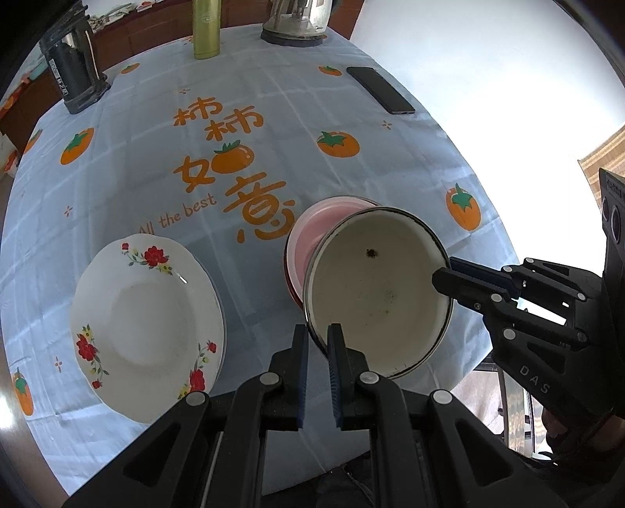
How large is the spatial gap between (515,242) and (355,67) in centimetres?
137.0

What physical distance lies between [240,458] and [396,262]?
6.39 inches

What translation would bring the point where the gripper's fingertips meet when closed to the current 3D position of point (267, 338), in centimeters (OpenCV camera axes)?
(-4.7, 3.5, 9.8)

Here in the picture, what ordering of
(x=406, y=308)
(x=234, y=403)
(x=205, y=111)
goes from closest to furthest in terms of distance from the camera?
(x=234, y=403)
(x=406, y=308)
(x=205, y=111)

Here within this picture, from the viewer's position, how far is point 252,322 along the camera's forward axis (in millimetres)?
230

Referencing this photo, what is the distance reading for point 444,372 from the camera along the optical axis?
256mm

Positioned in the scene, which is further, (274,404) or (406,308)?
(406,308)

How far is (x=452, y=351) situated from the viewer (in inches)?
10.46

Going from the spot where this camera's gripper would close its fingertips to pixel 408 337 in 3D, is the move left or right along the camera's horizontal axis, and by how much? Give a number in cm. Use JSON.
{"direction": "right", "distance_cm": 6.6}

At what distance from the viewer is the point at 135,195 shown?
0.233 meters

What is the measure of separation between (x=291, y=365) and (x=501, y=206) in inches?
63.12

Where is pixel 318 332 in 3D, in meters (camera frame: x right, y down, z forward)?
(0.002, 0.034, 0.125)

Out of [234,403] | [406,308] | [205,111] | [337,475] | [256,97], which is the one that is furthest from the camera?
[256,97]

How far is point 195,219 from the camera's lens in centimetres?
24.3

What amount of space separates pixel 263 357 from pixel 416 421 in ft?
0.603

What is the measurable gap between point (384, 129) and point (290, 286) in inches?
12.71

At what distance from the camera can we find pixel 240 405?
0.210 feet

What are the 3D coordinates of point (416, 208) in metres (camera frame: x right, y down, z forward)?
(0.142, -0.085, 0.308)

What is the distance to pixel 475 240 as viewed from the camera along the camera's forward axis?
323 millimetres

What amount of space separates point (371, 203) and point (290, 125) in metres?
0.189

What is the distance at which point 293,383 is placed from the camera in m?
0.080

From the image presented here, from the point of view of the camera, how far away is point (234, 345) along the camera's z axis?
220 millimetres

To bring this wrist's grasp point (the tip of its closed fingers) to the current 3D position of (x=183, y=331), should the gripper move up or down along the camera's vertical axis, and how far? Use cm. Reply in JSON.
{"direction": "down", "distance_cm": 2.5}

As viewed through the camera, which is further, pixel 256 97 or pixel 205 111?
pixel 256 97

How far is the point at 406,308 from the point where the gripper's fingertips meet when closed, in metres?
0.080

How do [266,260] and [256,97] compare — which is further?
[256,97]

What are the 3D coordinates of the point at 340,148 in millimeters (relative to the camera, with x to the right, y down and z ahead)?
(36, -170, 308)
